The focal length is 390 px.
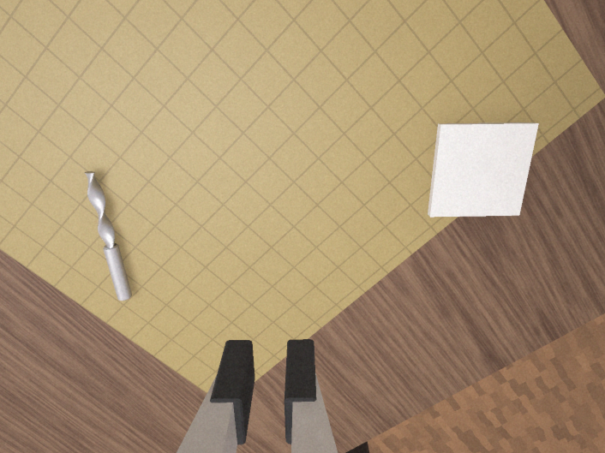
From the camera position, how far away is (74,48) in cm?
24.8

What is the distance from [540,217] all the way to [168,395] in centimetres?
34.7

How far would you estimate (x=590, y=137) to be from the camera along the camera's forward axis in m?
0.274

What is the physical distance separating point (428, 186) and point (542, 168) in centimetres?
8.3

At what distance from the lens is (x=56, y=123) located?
0.265m

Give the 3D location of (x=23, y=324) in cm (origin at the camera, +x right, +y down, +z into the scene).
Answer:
(-23.1, 8.1, 32.5)

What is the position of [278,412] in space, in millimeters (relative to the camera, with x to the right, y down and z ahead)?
(-23, 174, 366)

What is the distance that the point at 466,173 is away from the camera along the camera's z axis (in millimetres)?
276

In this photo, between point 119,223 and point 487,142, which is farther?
point 119,223

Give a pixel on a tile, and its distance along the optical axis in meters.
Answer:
(481, 169), 0.275 meters

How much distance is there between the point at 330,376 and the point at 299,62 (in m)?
0.261

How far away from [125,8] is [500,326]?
36.6 centimetres

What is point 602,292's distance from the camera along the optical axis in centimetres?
32.2

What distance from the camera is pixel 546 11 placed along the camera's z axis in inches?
9.60

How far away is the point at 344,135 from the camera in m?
0.271

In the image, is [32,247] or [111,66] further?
[32,247]

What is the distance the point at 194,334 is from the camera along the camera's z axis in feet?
1.088

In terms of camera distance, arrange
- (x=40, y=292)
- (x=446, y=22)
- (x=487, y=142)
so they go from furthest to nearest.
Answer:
(x=40, y=292)
(x=487, y=142)
(x=446, y=22)
